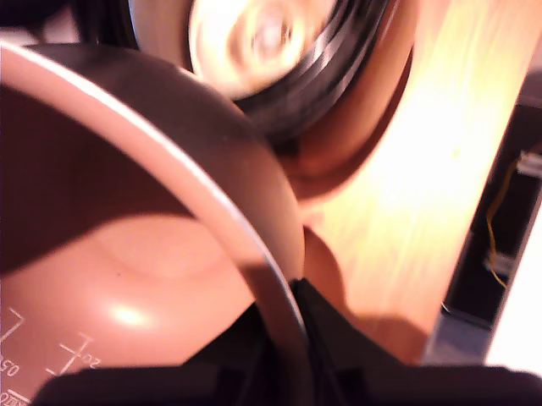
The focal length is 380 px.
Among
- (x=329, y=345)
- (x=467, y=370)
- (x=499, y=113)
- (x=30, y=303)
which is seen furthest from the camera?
(x=499, y=113)

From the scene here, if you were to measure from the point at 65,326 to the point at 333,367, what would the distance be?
146 mm

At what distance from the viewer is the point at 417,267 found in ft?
1.25

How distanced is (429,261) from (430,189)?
0.07m

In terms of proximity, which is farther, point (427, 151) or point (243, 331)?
point (427, 151)

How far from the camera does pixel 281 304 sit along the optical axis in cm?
8.9

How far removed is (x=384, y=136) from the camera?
1.304ft

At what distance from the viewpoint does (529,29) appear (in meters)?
0.36

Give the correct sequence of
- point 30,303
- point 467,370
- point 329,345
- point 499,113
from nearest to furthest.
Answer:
point 467,370 < point 329,345 < point 30,303 < point 499,113

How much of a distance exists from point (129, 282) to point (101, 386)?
139mm

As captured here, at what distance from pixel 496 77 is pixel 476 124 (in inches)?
1.89

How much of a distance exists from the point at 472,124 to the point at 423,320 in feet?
0.65

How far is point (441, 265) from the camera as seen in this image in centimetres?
37.6

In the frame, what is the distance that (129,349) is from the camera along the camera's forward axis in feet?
0.59

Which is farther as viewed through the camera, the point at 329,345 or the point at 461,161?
the point at 461,161

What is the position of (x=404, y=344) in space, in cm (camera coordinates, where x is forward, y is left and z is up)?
(38.2, -12.9, -14.2)

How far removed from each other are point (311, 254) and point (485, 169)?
0.19 meters

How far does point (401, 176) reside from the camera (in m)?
0.39

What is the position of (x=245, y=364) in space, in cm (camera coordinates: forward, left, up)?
(8.1, 0.6, -3.4)

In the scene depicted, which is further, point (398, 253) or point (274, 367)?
point (398, 253)

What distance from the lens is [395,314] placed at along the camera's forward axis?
38.6 cm

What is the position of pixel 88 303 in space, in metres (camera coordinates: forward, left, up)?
(0.182, 0.087, -0.048)

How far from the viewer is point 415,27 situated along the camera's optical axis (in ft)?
1.28
